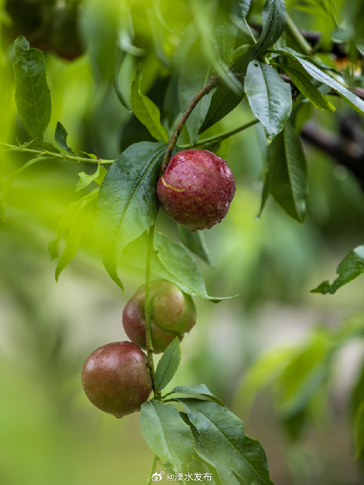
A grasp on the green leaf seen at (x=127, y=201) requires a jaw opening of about 4 cm.
